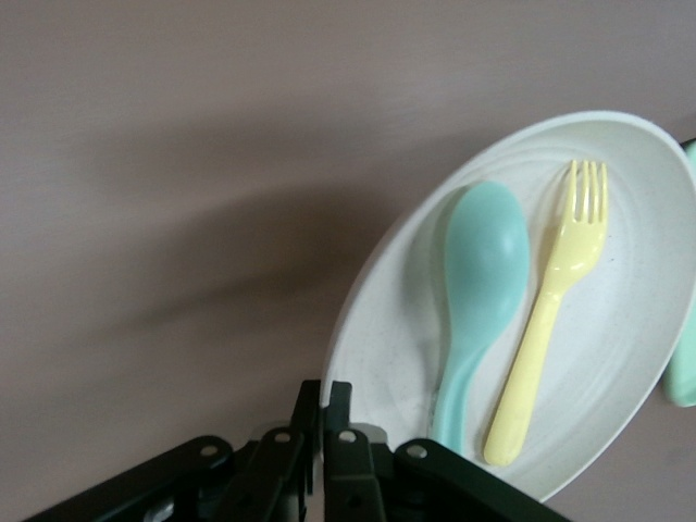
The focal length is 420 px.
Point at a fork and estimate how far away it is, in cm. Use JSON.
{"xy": [579, 245], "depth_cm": 17.5}
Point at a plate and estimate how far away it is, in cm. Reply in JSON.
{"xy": [620, 323], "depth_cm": 21.2}
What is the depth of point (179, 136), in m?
0.200
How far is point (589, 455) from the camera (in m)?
0.215
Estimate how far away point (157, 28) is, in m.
0.188
